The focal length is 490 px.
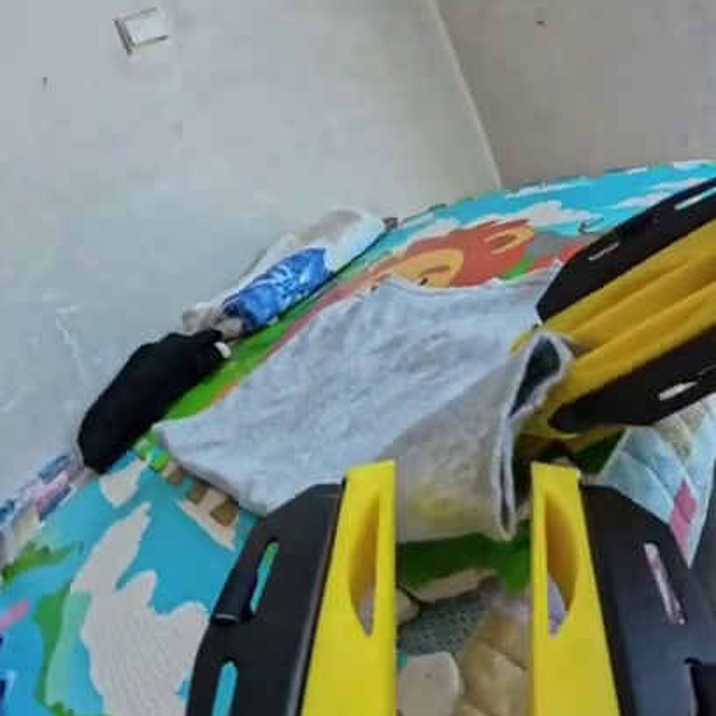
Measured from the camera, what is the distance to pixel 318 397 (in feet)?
1.600

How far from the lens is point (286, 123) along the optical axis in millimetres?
1305

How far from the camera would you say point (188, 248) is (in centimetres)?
116.1

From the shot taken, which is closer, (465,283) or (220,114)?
(465,283)

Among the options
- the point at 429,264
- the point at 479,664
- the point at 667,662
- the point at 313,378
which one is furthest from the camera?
the point at 429,264

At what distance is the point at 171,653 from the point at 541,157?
1.913 meters

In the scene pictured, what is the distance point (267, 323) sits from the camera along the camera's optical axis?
0.914 meters

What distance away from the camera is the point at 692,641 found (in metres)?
0.057

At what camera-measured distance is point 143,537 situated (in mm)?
463

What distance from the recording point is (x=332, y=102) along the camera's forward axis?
139.6cm

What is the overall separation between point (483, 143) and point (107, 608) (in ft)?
6.354

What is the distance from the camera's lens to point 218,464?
17.32 inches

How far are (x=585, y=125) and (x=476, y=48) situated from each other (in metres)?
0.492

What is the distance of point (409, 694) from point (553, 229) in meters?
0.580

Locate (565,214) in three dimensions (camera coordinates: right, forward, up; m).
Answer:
(0.277, 0.639, 0.208)

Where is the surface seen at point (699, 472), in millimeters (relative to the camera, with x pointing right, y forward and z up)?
(238, 283, -73)

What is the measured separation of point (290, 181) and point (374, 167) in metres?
0.315

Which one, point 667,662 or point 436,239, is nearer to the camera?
point 667,662

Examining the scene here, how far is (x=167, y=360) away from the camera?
2.596 feet

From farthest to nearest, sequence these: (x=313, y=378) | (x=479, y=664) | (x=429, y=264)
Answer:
(x=429, y=264), (x=313, y=378), (x=479, y=664)

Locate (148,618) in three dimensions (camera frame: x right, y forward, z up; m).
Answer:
(-0.176, 0.343, -0.193)

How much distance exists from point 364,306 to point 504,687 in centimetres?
50.5

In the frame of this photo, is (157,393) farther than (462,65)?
No
